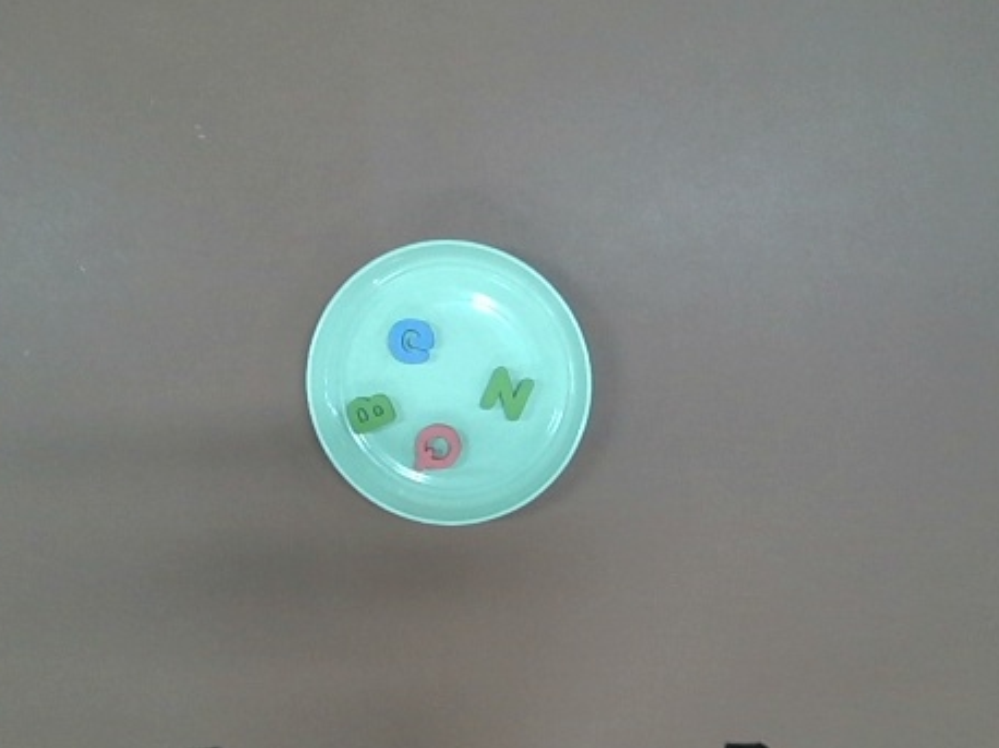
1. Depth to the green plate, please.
About 59cm
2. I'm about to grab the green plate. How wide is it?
About 20cm
